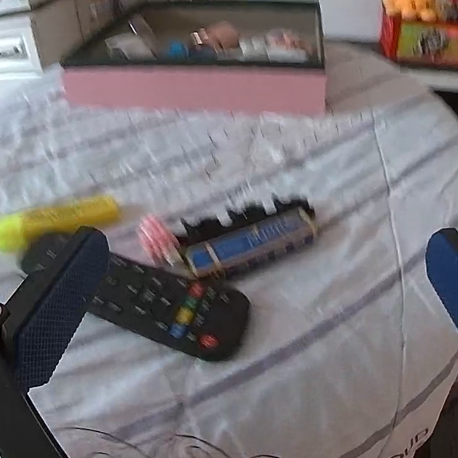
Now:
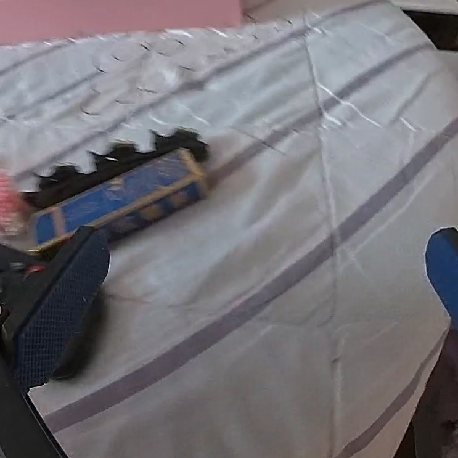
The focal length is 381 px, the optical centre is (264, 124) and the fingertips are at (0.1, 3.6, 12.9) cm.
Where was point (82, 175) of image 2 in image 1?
[224, 226]
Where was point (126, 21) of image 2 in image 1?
[228, 102]
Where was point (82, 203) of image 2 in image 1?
[228, 243]
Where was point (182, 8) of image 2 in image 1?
[277, 98]
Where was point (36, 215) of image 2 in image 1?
[189, 250]
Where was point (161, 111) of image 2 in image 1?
[274, 182]
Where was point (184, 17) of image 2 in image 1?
[278, 104]
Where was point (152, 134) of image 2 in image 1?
[273, 199]
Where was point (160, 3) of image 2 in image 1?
[260, 92]
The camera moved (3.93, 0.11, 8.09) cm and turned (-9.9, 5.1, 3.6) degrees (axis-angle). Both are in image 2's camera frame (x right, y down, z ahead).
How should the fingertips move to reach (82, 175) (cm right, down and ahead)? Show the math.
In image 1: (224, 226)
Lens distortion: too large to triangulate
Depth: about 16.1 cm
Right of the camera: about -8.4 cm
Down from the camera: about 2.4 cm
Offset = (right, down, depth) - fingertips = (-8.4, 2.4, 16.1) - (0.1, 3.6, 12.9) = (-8.5, -1.2, 3.2) cm
Would the fingertips close on that exact spot? no
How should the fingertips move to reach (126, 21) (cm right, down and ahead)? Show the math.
In image 1: (228, 102)
Lens distortion: too large to triangulate
Depth: about 27.4 cm
Right of the camera: about -10.7 cm
Down from the camera: about -8.0 cm
Offset = (right, down, depth) - fingertips = (-10.7, -8.0, 27.4) - (0.1, 3.6, 12.9) = (-10.8, -11.6, 14.5) cm
Would the fingertips close on that exact spot? no
